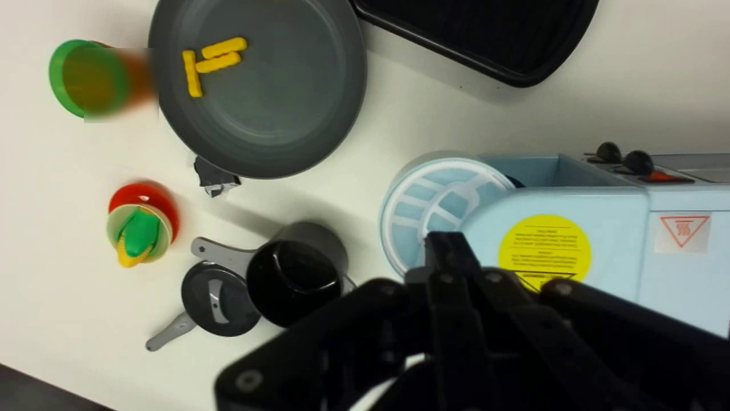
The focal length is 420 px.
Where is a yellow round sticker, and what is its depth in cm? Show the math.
Pixel: (546, 246)
Opposite edges: (498, 262), (588, 241)
Size in pixels = sqrt((588 - 498)^2 + (262 - 241)^2) = 92 px
Actual size: about 6.4 cm
Distance = focal length * actual size / size in pixels = 420 * 6.4 / 92 = 29.2 cm
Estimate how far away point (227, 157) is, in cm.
51.3
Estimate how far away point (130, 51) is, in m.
0.513
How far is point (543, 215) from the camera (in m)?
0.300
